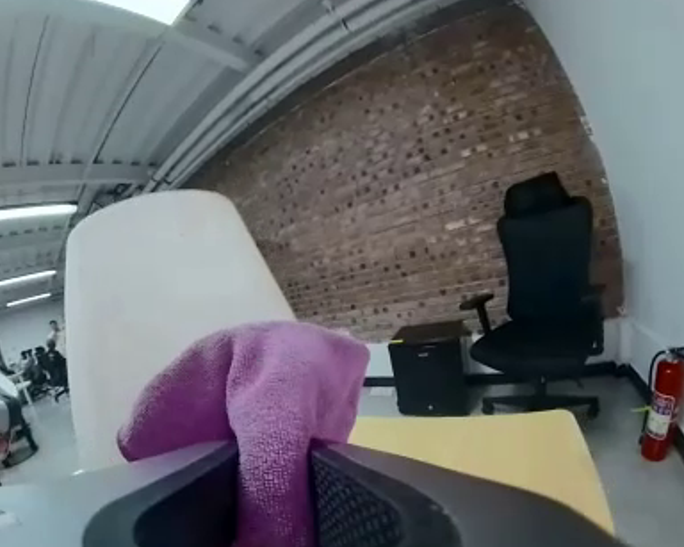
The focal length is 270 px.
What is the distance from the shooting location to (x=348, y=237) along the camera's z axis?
2090mm

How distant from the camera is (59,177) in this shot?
1774mm

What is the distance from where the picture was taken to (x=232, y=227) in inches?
6.69

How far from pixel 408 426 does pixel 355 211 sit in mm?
1763

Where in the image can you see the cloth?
(260, 392)

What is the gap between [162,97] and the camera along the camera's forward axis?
1857 mm

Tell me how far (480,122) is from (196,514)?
81.36 inches

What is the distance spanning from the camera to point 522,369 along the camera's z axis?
1.013 m

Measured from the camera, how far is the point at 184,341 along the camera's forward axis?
12.2 cm

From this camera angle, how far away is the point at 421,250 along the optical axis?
1879mm

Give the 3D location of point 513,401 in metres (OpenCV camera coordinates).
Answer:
(1.045, 0.705, 1.419)

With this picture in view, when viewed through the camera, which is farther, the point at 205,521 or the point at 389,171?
the point at 389,171

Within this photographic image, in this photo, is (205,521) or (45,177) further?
(45,177)

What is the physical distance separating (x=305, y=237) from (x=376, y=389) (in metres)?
1.365

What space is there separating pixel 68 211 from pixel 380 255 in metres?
3.304

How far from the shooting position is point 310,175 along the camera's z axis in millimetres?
2143

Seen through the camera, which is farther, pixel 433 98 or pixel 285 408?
pixel 433 98

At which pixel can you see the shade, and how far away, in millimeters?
(166, 312), 119 millimeters

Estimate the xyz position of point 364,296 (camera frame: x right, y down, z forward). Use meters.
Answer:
(0.173, 0.176, 2.101)
